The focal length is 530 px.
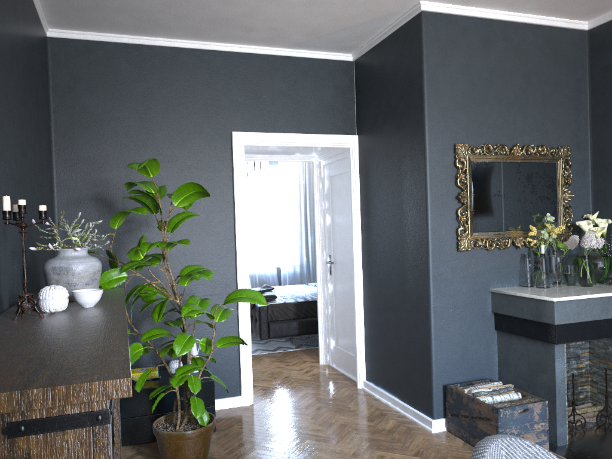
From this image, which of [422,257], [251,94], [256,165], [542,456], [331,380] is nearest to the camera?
[542,456]

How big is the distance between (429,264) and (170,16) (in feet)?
8.34

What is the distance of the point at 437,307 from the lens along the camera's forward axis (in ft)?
12.3

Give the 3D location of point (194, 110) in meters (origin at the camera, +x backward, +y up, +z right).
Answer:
(-4.30, 1.03, -0.90)

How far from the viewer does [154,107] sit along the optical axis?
4.19m

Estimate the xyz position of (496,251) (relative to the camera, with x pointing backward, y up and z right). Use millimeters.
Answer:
(-3906, -103, 1403)

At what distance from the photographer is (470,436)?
11.4 feet

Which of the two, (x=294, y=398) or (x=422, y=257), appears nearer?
(x=422, y=257)

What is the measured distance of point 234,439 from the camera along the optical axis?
3.71m

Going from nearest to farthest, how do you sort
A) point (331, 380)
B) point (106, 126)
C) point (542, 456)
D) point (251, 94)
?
point (542, 456)
point (106, 126)
point (251, 94)
point (331, 380)

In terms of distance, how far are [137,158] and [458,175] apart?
8.00ft

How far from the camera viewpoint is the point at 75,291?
214cm

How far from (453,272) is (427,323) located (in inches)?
16.1

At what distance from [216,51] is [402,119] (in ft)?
5.38

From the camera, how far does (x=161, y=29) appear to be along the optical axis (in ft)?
13.2

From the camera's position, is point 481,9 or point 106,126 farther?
point 106,126

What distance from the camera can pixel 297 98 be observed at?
4.59m

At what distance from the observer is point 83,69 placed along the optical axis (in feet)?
13.2

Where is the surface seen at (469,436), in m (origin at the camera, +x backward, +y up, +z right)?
(-3.48, -1.30, 1.07)

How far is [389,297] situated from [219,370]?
4.99 ft

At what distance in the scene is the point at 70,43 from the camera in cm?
399

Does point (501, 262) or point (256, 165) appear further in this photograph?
point (256, 165)

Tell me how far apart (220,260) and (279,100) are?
146 cm
